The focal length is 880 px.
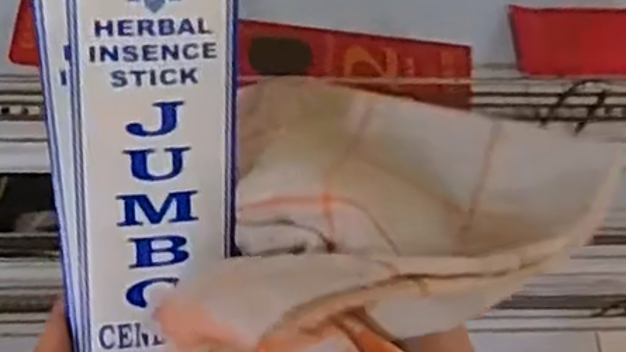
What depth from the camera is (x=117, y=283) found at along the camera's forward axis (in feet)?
0.96

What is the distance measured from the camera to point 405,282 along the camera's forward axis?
24.9 centimetres

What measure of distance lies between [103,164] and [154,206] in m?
0.02

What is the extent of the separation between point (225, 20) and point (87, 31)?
0.04 m

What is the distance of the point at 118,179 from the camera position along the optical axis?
28.5 centimetres

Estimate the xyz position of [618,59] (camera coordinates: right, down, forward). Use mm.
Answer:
(205, -78, 639)

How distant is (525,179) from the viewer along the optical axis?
1.099ft

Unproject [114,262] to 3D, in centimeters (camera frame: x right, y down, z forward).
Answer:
(-6.8, 2.9, 29.1)

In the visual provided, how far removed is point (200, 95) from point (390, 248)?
7.9cm

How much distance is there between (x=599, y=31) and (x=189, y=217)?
1.414 ft

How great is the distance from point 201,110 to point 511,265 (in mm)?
108

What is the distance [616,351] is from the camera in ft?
5.03

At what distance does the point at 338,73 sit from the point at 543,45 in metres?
0.14

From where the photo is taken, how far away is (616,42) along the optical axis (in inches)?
25.26

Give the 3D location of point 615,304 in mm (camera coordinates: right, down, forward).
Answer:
(344, 151, 1065)

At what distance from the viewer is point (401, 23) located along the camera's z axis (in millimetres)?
670

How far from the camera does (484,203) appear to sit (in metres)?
0.33

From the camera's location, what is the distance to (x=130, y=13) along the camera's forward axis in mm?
274
